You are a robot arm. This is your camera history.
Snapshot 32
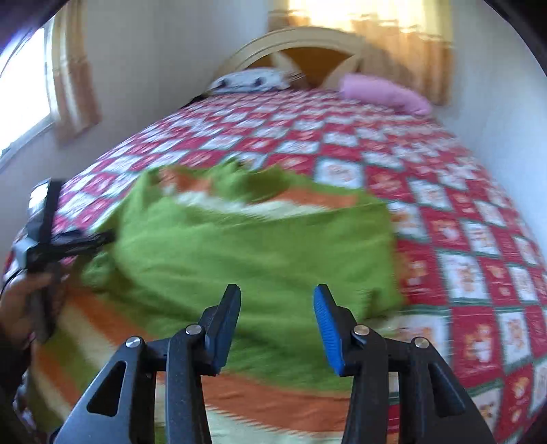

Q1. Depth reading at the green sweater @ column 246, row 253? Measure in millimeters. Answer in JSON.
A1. {"result_mm": 206}

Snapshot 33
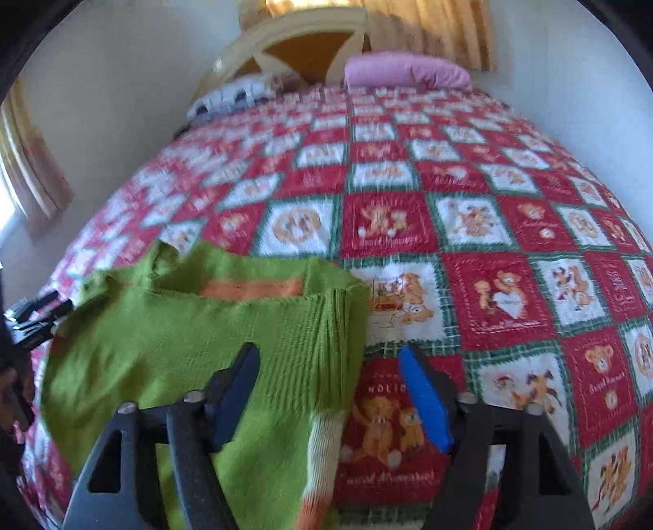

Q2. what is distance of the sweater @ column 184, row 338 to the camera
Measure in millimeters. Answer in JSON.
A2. {"result_mm": 175}

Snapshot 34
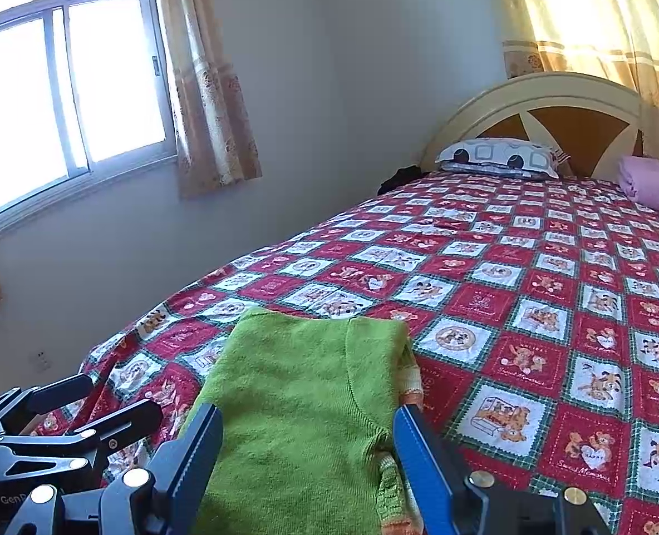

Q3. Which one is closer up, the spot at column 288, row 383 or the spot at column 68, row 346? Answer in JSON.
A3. {"result": "spot at column 288, row 383"}

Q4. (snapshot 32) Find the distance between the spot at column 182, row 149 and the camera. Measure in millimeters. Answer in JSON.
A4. {"result_mm": 459}

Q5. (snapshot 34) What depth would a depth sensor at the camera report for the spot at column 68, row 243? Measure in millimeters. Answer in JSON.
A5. {"result_mm": 1072}

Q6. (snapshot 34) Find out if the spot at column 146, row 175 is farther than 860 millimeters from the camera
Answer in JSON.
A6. {"result": true}

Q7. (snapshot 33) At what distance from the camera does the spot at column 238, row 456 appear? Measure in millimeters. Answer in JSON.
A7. {"result_mm": 114}

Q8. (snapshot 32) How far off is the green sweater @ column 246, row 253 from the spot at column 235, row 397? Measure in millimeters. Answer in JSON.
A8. {"result_mm": 134}

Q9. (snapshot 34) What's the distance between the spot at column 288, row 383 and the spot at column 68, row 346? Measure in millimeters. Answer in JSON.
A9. {"result_mm": 1302}

